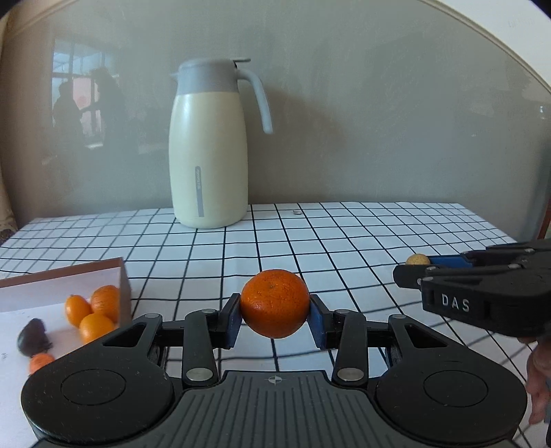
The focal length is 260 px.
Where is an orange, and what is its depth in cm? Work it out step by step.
Position in the image: (276, 296)
Edges: (240, 303), (309, 303)
Size in pixels = 309 - 240 = 69 px
Actual size ≈ 3.7 cm
Depth = focal length * actual size / size in pixels = 260 * 3.7 / 69 = 13.9 cm
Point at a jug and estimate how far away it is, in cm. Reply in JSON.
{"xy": [207, 140], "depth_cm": 35.2}
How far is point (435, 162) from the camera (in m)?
0.554
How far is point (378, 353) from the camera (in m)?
0.197
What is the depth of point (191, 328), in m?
0.087
